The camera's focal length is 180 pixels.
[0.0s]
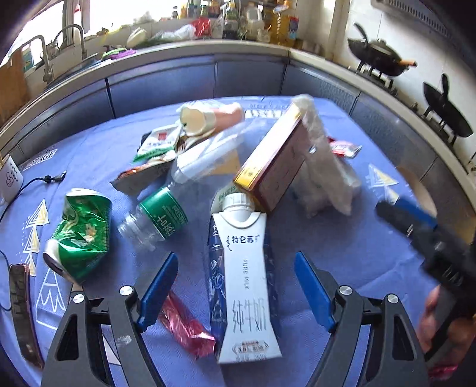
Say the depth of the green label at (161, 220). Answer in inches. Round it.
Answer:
about 5 in
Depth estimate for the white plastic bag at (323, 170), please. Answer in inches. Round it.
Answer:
about 6 in
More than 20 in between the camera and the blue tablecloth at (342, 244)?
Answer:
no
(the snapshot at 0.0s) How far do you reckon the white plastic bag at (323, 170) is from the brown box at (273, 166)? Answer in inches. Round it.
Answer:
about 2 in
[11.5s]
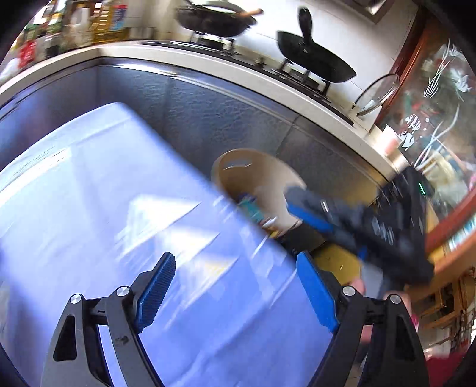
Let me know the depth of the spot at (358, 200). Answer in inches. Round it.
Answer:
about 20 in
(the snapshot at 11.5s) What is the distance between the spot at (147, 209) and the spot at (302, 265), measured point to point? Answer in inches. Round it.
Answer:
about 7 in
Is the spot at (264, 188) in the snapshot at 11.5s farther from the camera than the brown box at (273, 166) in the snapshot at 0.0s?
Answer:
yes
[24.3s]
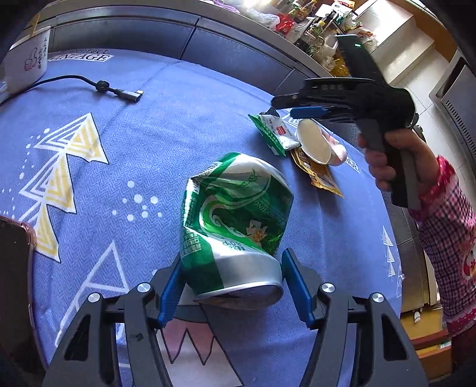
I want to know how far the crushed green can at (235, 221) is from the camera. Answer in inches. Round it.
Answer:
about 4 in
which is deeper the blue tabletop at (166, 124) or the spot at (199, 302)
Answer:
the blue tabletop at (166, 124)
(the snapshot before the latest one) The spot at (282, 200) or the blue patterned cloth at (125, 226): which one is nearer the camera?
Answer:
the blue patterned cloth at (125, 226)
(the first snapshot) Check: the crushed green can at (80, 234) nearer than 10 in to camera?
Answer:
yes
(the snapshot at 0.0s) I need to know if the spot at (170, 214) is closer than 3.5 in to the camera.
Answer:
no
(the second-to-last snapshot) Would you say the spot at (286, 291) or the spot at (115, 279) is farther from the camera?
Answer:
the spot at (286, 291)
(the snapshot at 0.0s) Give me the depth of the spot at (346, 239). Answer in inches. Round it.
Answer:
about 8 in
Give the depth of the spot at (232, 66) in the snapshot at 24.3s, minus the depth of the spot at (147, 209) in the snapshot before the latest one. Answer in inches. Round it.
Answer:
10 in
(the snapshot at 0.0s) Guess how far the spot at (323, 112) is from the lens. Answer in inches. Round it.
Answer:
about 15 in
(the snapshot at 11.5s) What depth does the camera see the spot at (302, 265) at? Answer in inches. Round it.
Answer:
about 4 in
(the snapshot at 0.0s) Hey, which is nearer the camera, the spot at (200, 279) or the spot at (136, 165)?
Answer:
the spot at (200, 279)
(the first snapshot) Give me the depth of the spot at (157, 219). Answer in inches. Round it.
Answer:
about 5 in
